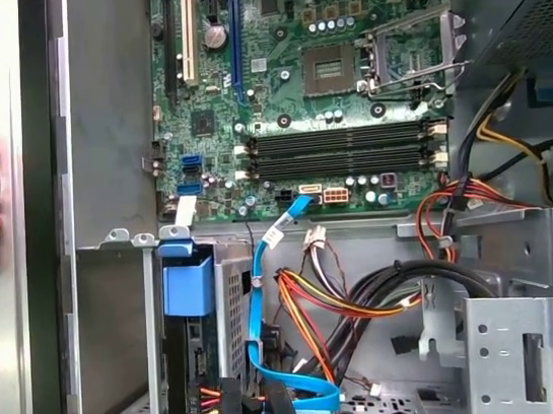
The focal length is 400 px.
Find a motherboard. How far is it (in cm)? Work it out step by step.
Location: (275, 111)
Edge pixels: (153, 107), (446, 107)
Span in the image = 446 − 153 = 293 px
True span ≈ 24.4 cm
Distance = focal length × true span / span in the image = 400 × 24.4 / 293 = 33.3 cm
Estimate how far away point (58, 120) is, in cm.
22.0
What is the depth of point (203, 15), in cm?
35.5
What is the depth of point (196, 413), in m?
0.214
